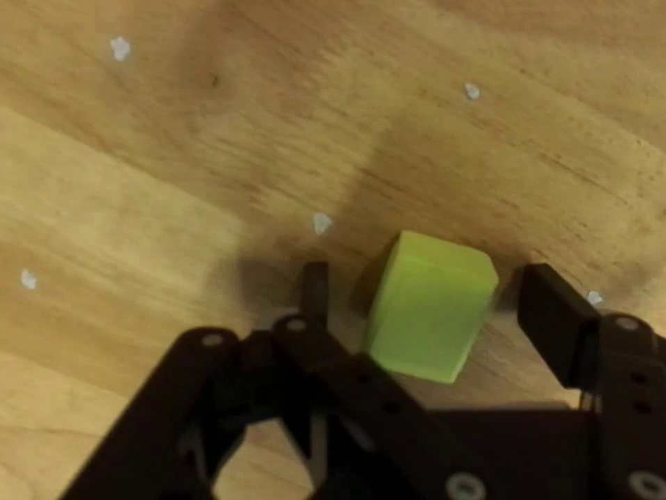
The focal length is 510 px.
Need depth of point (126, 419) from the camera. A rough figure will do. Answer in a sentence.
The camera is 9 cm from point (126, 419).
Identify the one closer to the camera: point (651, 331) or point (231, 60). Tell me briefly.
Should be point (651, 331).
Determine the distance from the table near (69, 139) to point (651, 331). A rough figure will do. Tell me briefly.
Roughly 16 cm.
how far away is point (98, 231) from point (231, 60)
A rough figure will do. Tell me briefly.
Straight line: 7 cm.
